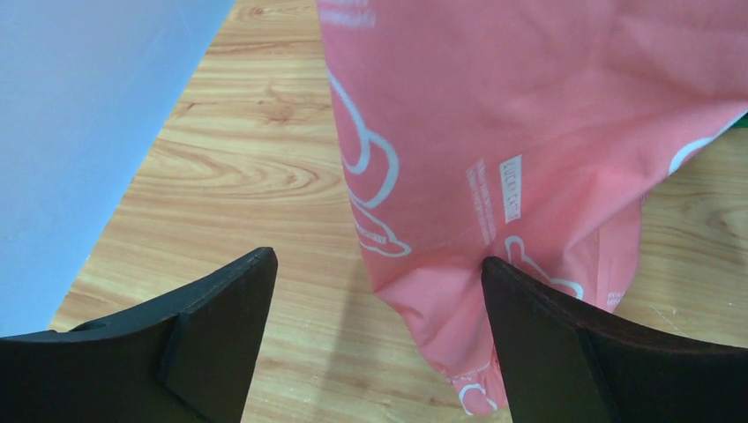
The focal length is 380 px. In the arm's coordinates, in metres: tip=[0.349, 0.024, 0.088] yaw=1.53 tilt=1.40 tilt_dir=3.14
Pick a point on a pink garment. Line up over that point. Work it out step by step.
Pink garment: at (474, 147)
Where the gripper would land: (407, 315)
Error right in the image ≈ 0.037 m
Error up in the image ≈ 0.003 m
Image right, in the arm's axes = (cos(yaw), sin(yaw)) = (cos(1.53), sin(1.53)) = (0.041, 0.999)
Image up, in the arm's axes = (-sin(yaw), cos(yaw)) = (-0.999, 0.041)
Move = error right × image right + error up × image up = 0.037 × (0.041, 0.999) + 0.003 × (-0.999, 0.041) = (-0.001, 0.037) m
Goal = tip + move = (0.349, 0.024) + (-0.001, 0.037) = (0.348, 0.061) m
Distance to move = √((-0.001)² + 0.037²) = 0.037 m
Lined up before the move (within 0.02 m)? 0.037 ≥ 0.02, so no
